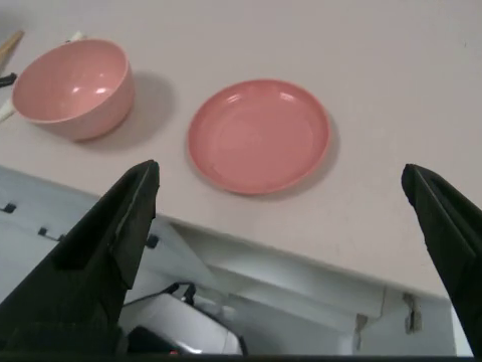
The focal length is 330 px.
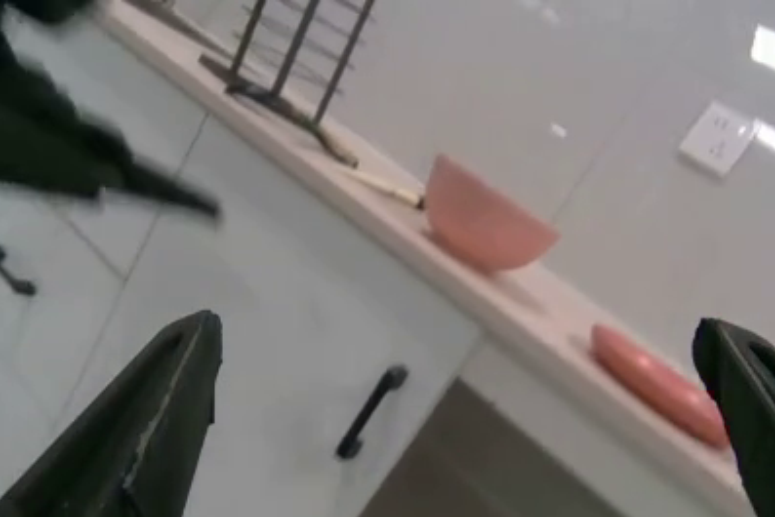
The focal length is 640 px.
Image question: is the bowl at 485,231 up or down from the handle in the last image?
Up

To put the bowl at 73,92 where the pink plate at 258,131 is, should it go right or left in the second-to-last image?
Right

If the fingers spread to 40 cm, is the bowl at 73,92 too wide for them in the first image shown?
Nope

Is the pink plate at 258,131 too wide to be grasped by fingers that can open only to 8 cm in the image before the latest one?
Yep

